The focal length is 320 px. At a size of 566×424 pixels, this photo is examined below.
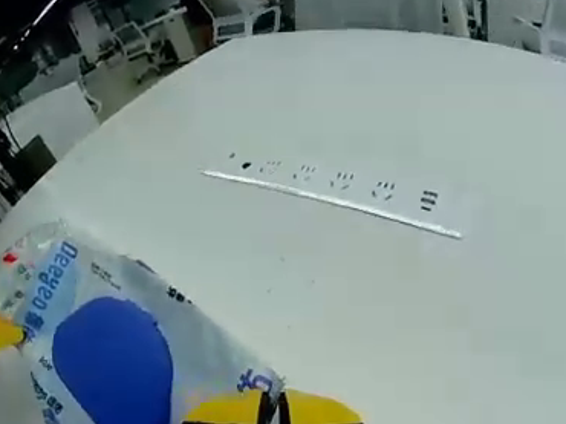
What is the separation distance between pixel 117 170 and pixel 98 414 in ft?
1.315

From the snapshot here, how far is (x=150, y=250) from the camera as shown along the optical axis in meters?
0.302

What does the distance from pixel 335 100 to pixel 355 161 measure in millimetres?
154

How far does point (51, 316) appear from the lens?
17.8 centimetres

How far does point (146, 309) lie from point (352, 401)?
134 mm

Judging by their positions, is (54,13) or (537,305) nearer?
(537,305)

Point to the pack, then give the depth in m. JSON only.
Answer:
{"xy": [112, 371], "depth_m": 0.146}

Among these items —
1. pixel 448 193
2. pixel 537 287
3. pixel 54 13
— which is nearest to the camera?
pixel 537 287

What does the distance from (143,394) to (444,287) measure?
204mm

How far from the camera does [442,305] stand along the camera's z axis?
19.5cm

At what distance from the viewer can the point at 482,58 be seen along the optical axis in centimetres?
48.7

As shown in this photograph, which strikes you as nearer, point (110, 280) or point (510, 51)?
point (110, 280)

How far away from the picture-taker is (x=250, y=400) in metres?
0.091

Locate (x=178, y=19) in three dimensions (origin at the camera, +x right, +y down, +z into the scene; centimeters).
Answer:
(-129.0, -252.2, 346.5)

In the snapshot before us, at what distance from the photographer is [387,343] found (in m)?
0.187

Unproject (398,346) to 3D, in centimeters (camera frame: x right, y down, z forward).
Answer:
(7.5, 8.4, 18.3)

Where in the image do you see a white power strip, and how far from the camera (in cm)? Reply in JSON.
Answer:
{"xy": [343, 185], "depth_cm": 30.2}

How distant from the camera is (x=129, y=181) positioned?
41.6 centimetres

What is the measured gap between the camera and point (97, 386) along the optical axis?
141mm
